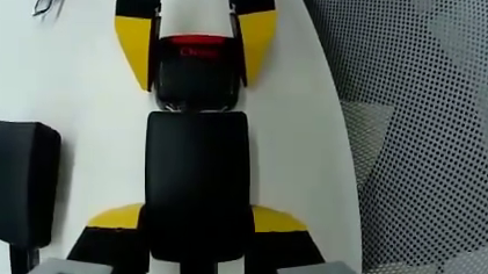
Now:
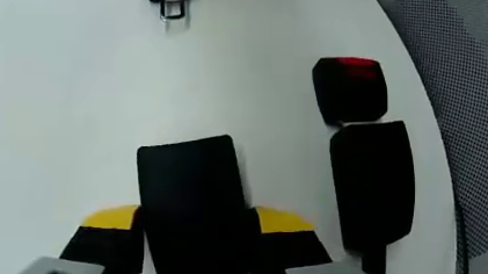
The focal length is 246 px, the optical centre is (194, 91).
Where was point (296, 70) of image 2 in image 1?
hidden
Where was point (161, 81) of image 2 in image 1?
[24, 68]
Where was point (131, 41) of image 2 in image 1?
[15, 33]
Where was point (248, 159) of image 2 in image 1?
[68, 138]
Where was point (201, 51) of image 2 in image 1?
[59, 38]
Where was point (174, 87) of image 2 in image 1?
[30, 73]
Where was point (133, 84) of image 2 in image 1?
[6, 71]
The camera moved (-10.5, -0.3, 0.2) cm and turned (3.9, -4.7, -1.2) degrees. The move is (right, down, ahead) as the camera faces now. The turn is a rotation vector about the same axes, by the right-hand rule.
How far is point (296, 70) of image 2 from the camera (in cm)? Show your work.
Match in image 1: hidden, so can't triangulate
Estimated depth ≈ 18.1 cm
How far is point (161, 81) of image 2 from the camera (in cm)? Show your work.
Match in image 1: (24, 68)
Lens distortion: too large to triangulate
Estimated depth ≈ 18.2 cm
